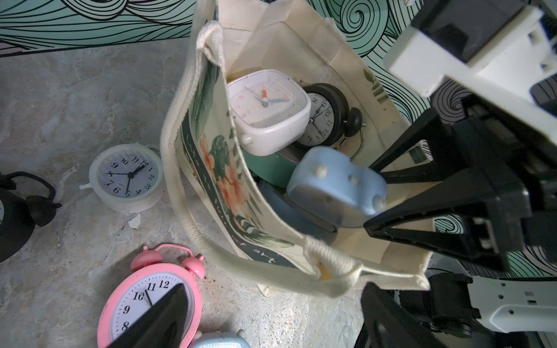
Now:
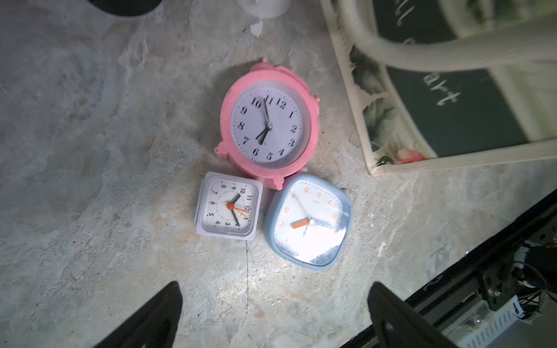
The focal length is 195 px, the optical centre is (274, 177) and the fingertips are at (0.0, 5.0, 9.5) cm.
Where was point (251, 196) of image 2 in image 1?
out of view
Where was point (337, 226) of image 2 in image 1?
out of view
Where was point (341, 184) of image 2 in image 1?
[242, 319]
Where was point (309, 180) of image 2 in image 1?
[205, 343]
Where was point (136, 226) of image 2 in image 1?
out of view
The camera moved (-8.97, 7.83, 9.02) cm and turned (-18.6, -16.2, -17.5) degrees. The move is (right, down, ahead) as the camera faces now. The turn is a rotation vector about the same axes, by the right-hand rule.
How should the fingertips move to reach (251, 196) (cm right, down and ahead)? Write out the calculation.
In image 1: out of view, so can't triangulate
Estimated depth ≈ 21.9 cm
Right of the camera = (x − centre x) × depth ÷ focal length = (251 − 274) × 21.9 ÷ 195 = -2.6 cm
Down from the camera = (y − centre y) × depth ÷ focal length = (196 − 177) × 21.9 ÷ 195 = 2.1 cm
From the fingertips = (right, down, depth) − fingertips = (-2.6, 2.1, 21.9) − (0.0, 5.0, 9.5) = (-2.6, -2.9, 12.4) cm
Between the fingers? no
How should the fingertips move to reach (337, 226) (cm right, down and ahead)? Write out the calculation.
In image 1: out of view, so can't triangulate
Estimated depth ≈ 23.4 cm
Right of the camera ≈ 7.5 cm
Down from the camera ≈ 5.5 cm
From the fingertips = (right, down, depth) − fingertips = (7.5, 5.5, 23.4) − (0.0, 5.0, 9.5) = (7.5, 0.5, 13.9) cm
Between the fingers? no
